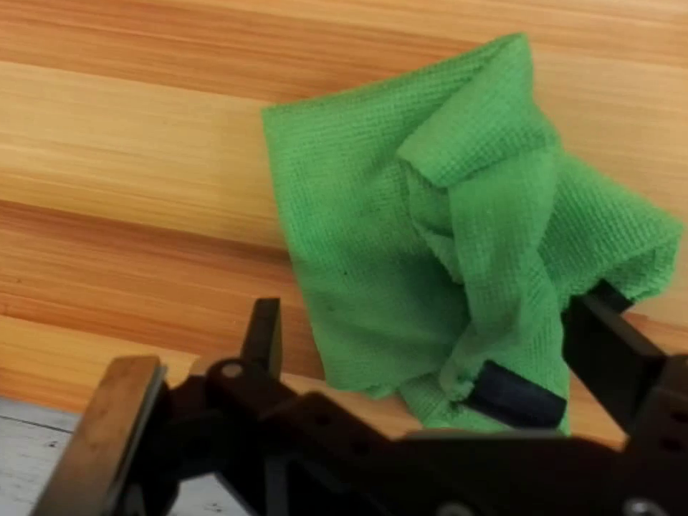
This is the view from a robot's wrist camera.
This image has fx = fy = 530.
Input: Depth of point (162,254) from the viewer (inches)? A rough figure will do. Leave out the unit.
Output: 9
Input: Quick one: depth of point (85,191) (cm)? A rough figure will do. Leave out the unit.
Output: 22
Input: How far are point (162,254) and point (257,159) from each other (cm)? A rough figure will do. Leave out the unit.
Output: 6
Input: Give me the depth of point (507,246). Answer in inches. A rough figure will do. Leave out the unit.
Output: 7
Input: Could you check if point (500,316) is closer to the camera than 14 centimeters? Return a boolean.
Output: False
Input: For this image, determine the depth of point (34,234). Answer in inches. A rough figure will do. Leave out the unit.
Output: 9
